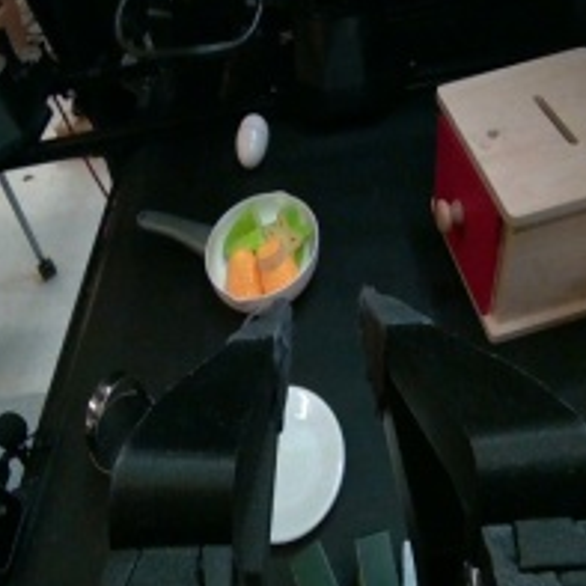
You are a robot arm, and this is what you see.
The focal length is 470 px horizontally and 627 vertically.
Identify whichever of the white plate seen at (293, 462) and point (221, 542) lies farther from the camera. Tell me briefly. -> Probably the white plate seen at (293, 462).
Does point (525, 533) or point (40, 328) sit farther from the camera? Answer in a sentence. -> My answer is point (40, 328).
How far does point (480, 450) lie from the point of view of this shot (centimetres)? Tell me briefly. -> 7.4 centimetres or so.
Tell me the distance from the viewpoint to point (144, 293). [centimetres] Tell me briefly. -> About 49.1 centimetres.
ok so point (539, 301) and point (188, 248), which one is further away from the camera in this shot
Tell me briefly. -> Looks like point (188, 248).
